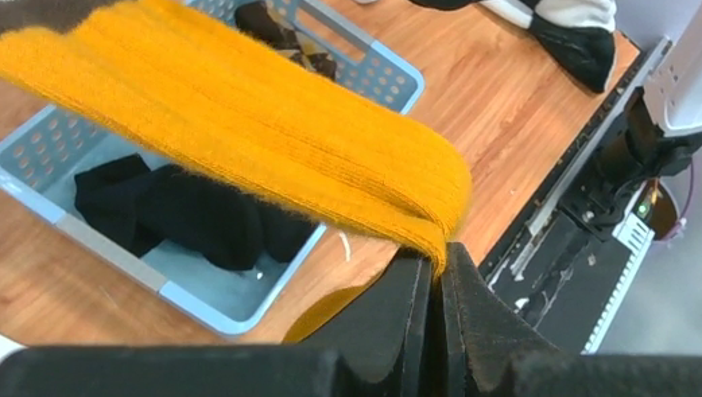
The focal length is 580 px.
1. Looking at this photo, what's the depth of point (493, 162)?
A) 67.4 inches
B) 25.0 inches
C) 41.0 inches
B) 25.0 inches
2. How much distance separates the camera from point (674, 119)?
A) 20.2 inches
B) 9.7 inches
A) 20.2 inches
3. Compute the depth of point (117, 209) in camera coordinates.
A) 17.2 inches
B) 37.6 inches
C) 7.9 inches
A) 17.2 inches
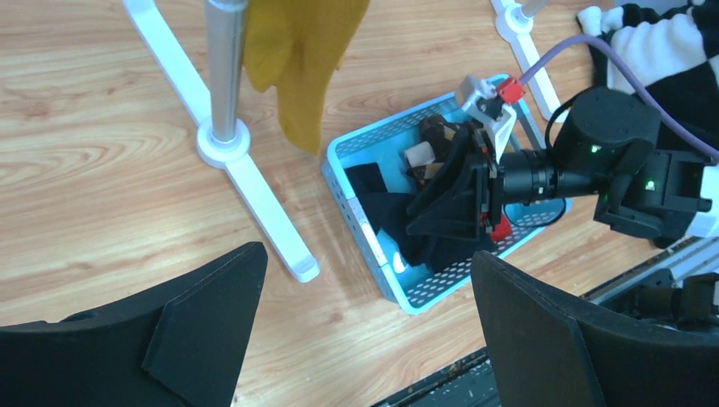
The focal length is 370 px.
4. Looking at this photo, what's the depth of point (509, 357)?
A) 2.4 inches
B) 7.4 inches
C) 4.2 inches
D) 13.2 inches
C) 4.2 inches
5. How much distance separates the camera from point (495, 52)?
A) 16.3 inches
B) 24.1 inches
B) 24.1 inches
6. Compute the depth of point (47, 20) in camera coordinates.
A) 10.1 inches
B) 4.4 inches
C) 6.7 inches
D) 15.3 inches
D) 15.3 inches
